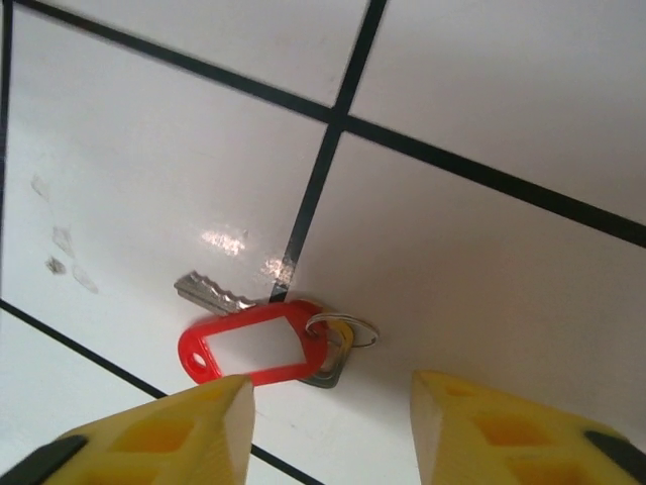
Checking the white tiled floor at (485, 91) against the red plastic tag at (257, 347), the farther from the camera turns out to be the red plastic tag.
Along the camera's viewing axis, the spot at pixel (117, 42) is 10.2 centimeters out.
Comparing the spot at pixel (99, 121) and the spot at pixel (572, 326), the more distant object is the spot at pixel (99, 121).
The actual distance between the red plastic tag at (257, 347) and the white tiled floor at (485, 91) is close to 8.4 centimeters.
The spot at pixel (388, 342) appears at a camera distance of 10.0 centimeters.
